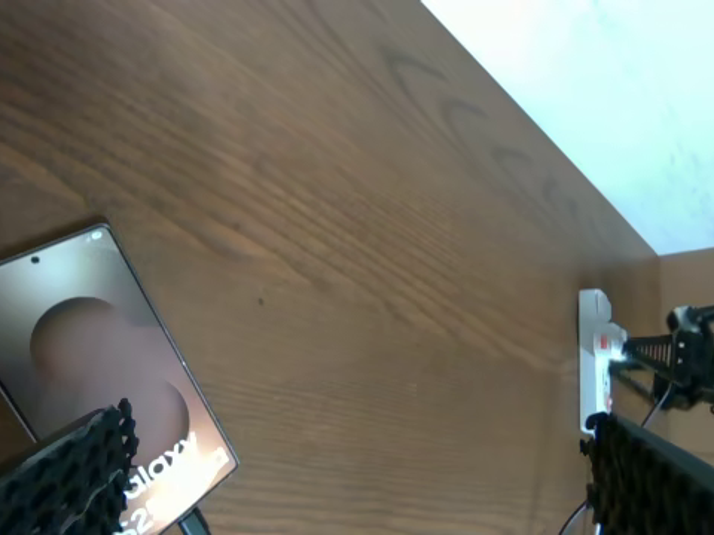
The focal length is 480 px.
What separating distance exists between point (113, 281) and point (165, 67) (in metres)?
0.142

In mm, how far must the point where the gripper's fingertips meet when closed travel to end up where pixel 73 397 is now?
205

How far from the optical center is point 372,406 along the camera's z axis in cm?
39.0

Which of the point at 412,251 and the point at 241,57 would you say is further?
the point at 412,251

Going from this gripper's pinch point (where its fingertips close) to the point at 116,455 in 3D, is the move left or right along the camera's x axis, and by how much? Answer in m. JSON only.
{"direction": "left", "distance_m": 0.046}

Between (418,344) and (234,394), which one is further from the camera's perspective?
(418,344)

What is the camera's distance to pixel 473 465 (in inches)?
18.70

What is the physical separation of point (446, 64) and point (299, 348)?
376 mm

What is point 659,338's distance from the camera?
59.1 cm

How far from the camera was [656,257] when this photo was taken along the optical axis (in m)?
1.056

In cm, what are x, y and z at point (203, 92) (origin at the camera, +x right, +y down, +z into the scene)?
(-10.2, -11.6, 32.2)

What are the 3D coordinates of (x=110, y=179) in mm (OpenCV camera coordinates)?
(-138, -50, 274)

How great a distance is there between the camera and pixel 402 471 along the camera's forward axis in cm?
40.5

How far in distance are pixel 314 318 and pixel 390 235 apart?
0.117 metres

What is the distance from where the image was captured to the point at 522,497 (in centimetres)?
53.2

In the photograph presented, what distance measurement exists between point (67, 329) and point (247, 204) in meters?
0.137

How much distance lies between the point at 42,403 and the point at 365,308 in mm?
231

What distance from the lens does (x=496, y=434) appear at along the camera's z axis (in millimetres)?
510

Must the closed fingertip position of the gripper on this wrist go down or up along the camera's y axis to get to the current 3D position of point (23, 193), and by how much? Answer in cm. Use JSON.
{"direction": "up", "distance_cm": 7.1}

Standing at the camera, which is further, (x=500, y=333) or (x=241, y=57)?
(x=500, y=333)

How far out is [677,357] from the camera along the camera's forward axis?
1.843 feet

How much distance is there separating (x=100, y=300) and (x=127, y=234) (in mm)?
44

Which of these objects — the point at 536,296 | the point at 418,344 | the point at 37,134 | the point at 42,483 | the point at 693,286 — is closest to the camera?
the point at 42,483

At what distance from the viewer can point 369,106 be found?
1.439 feet

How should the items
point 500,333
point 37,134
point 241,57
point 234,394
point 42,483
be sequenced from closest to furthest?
point 42,483 → point 37,134 → point 234,394 → point 241,57 → point 500,333

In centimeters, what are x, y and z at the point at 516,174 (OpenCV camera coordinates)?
(21.0, -12.2, 62.6)

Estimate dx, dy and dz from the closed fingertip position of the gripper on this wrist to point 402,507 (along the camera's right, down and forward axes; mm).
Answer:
(36, 166, 304)
